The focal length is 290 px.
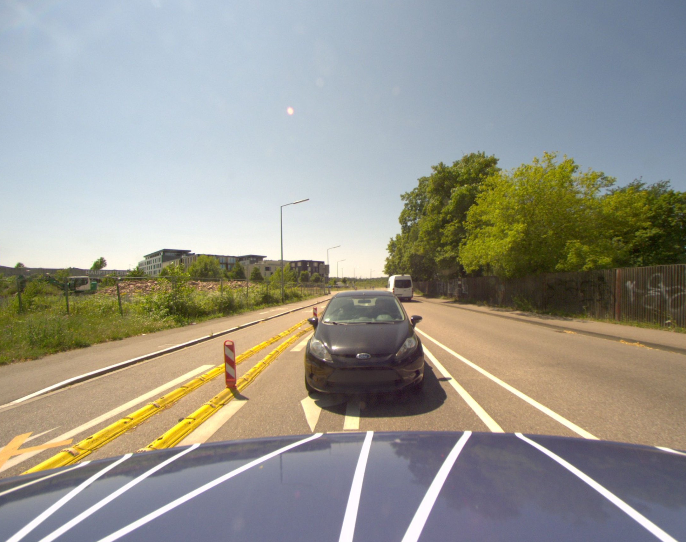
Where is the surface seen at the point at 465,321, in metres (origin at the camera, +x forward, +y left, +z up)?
(12.80, -5.75, -2.37)

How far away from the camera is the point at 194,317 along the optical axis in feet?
45.1

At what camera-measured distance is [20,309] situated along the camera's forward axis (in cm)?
1651

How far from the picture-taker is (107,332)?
30.3 ft

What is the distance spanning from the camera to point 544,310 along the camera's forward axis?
545 inches

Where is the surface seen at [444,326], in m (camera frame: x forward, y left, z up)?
(11.21, -4.15, -2.26)

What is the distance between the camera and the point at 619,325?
366 inches

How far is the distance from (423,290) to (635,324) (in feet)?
90.7

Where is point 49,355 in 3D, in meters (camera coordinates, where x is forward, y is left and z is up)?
(7.32, 6.73, -2.00)

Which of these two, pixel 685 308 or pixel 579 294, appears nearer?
pixel 685 308

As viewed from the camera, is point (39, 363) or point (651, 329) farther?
point (651, 329)

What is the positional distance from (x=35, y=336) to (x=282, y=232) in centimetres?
1834

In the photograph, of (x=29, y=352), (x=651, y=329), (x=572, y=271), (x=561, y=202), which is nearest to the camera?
(x=29, y=352)

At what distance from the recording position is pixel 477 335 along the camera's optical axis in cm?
924

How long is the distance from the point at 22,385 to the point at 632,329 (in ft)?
52.2

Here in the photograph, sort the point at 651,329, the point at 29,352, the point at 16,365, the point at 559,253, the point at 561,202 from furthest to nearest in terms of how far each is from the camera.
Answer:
the point at 561,202, the point at 559,253, the point at 651,329, the point at 29,352, the point at 16,365

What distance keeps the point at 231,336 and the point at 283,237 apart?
15383 millimetres

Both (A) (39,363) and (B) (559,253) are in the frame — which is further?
(B) (559,253)

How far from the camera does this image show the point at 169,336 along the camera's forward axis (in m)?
10.3

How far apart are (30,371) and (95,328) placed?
5.56 meters

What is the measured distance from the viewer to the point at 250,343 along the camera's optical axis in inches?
357

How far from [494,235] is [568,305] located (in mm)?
4702

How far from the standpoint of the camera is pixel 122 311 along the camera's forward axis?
533 inches
